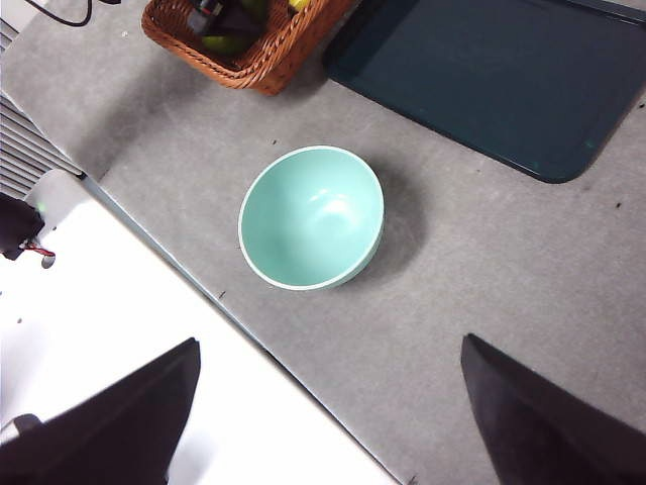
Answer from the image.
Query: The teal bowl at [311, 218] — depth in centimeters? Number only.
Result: 40.4
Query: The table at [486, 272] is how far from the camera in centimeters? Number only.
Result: 35.0
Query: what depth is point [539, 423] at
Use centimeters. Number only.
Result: 8.4
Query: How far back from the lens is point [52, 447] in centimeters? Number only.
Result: 7.3
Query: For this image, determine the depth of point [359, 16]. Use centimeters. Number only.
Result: 46.4
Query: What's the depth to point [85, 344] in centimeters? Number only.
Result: 45.2
